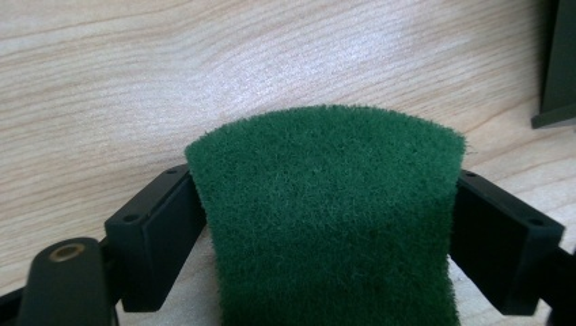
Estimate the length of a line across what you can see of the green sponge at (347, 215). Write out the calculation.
Physical size ~ 5.5 cm
Endpoints: (207, 215), (450, 215)
Size in the image = 450 - 207 = 243 px
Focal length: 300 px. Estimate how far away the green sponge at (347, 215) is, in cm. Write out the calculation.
Depth = focal length * physical size / size in the image = 300 * 5.5 / 243 = 6.8 cm
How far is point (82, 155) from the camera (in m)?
0.104
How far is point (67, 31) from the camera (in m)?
0.107
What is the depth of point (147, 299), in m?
0.066
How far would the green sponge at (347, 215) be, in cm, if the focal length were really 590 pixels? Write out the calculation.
Depth = focal length * physical size / size in the image = 590 * 5.5 / 243 = 13.4 cm
